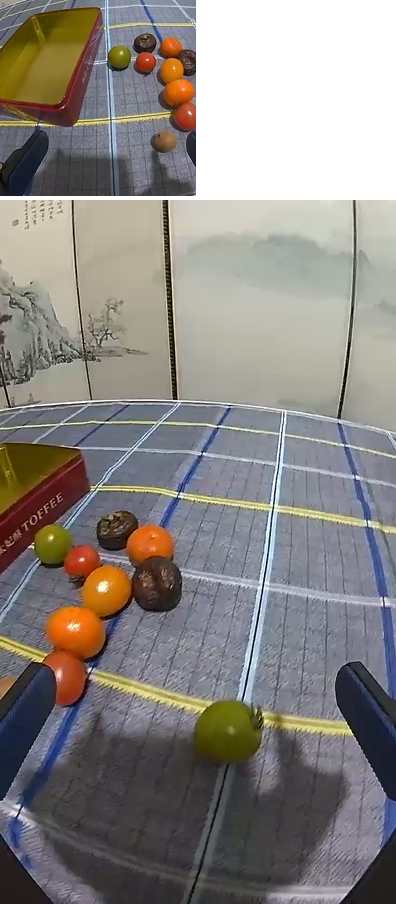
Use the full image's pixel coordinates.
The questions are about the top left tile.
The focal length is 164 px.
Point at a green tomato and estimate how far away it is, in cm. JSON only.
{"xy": [119, 56], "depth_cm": 23.9}
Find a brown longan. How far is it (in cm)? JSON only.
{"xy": [164, 141], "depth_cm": 16.1}
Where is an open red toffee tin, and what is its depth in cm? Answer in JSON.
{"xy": [41, 60], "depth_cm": 28.8}
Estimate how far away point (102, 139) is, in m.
0.189
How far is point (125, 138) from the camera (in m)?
0.189
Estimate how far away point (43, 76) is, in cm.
26.1
